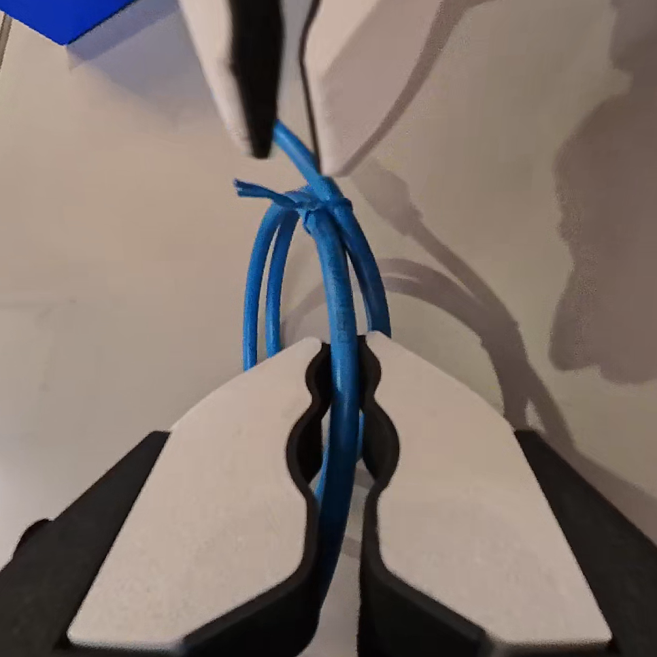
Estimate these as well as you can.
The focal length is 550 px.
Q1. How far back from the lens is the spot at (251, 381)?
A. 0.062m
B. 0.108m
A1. B. 0.108m

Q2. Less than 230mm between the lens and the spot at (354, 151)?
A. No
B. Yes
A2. B. Yes

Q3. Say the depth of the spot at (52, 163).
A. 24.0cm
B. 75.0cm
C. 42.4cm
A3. C. 42.4cm

